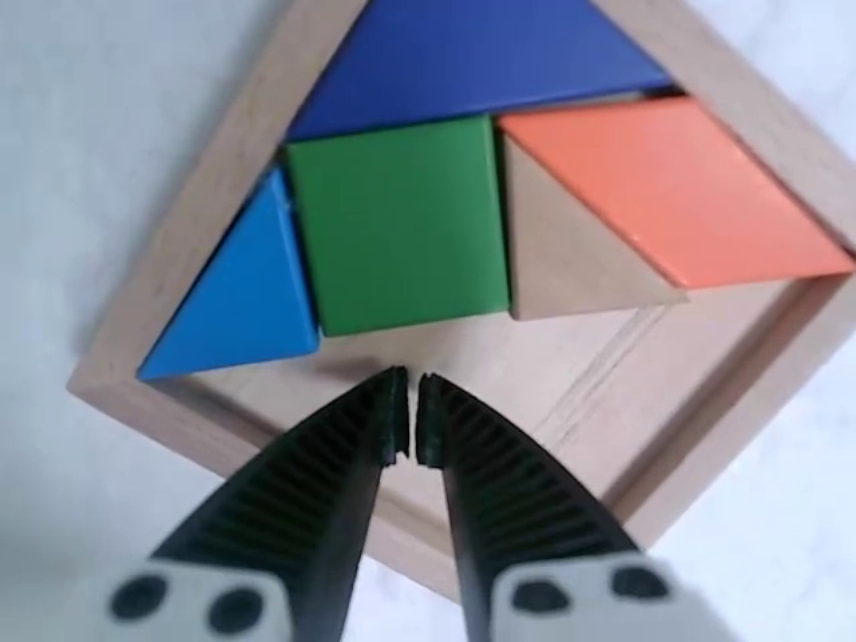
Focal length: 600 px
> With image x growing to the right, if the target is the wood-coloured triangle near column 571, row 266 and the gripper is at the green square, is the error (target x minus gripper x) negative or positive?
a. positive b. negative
a
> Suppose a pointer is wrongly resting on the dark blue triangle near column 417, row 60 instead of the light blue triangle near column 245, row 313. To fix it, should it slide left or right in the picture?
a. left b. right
a
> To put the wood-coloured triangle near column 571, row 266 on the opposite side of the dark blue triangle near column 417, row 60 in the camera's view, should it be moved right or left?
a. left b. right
a
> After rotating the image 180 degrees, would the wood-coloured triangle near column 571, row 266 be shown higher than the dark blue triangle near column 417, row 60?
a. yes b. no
a
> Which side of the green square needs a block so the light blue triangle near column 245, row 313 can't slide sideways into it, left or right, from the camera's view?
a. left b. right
a
